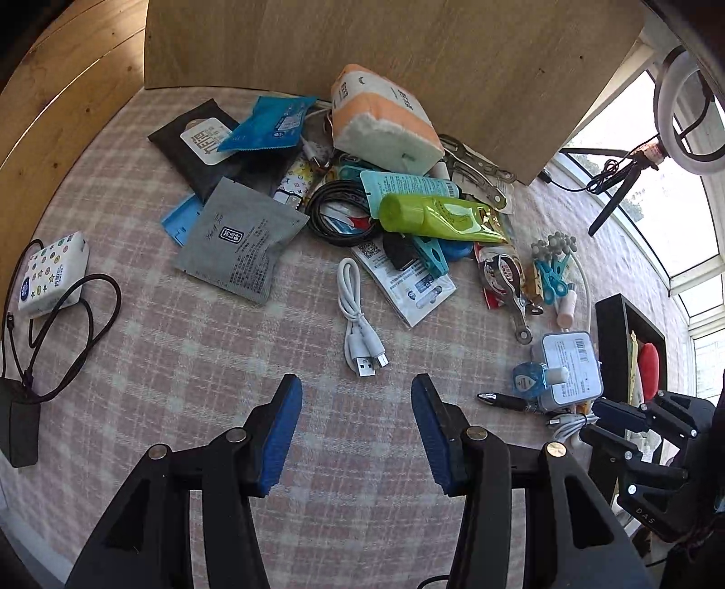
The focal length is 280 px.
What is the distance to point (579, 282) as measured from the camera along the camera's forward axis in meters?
0.28

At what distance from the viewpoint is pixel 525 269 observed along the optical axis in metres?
0.25

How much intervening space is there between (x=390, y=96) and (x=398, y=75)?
3.38 inches

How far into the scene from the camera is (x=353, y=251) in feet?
0.65

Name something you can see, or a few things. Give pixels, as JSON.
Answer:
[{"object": "wooden board", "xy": [363, 40]}, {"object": "short white USB cable", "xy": [358, 317]}]

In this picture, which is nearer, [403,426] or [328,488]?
[328,488]

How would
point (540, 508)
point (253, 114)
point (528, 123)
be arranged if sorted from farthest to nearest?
1. point (528, 123)
2. point (253, 114)
3. point (540, 508)

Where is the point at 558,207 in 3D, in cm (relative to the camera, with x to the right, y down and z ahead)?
(30.0, -14.9, 31.8)

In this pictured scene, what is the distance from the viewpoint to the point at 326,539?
13.8 centimetres

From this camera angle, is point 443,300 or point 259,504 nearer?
point 259,504

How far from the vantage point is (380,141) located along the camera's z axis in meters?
0.18

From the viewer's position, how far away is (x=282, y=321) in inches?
6.83

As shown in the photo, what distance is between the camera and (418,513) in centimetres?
15.8

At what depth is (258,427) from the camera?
81 millimetres

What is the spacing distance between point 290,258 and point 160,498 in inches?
6.48

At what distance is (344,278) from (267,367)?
0.08 m

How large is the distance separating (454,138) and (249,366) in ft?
0.93

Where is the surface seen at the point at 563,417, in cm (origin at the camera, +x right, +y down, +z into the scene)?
(19.1, 10.3, 19.2)
